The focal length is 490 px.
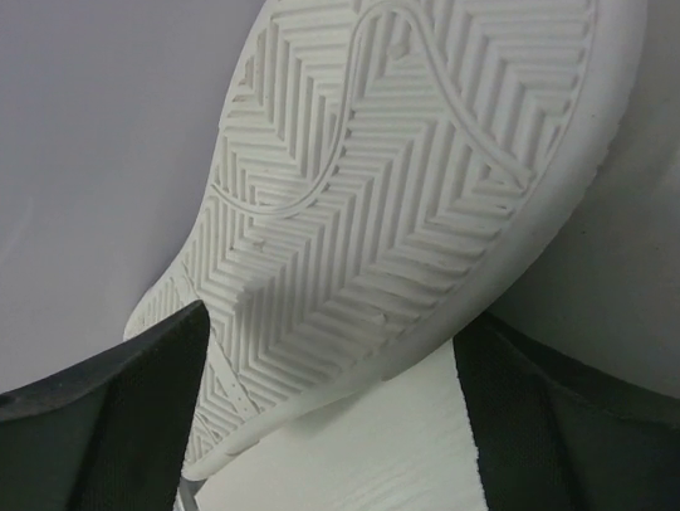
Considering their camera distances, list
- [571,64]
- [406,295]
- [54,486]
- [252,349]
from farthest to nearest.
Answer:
[252,349] > [406,295] > [571,64] > [54,486]

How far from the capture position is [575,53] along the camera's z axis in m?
0.088

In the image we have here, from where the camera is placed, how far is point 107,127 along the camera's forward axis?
5.36 inches

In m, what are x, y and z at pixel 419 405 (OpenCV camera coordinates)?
(0.028, 0.053, 0.175)

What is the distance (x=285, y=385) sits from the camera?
15.0 cm

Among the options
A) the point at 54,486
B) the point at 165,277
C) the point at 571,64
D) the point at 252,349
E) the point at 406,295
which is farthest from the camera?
the point at 165,277

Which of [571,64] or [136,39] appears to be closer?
[571,64]

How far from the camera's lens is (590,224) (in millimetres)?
122

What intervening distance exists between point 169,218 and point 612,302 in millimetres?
144

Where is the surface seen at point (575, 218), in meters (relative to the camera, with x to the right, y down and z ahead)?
(0.059, -0.009, 0.124)

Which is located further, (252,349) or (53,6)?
(252,349)

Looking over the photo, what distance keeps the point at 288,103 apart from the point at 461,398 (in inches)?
4.15

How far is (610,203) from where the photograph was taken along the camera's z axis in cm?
11.7

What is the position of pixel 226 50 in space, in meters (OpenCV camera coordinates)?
(-0.031, -0.056, 0.134)

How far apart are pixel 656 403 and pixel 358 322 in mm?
68

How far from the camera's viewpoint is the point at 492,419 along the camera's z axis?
0.112 metres

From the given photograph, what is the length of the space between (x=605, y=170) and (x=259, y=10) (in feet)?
0.316

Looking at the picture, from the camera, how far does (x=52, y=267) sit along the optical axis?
0.171m

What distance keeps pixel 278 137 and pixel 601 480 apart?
0.103 metres

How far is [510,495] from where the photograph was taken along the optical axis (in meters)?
0.101

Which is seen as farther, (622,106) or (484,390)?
(484,390)

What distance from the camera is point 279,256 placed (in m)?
0.140
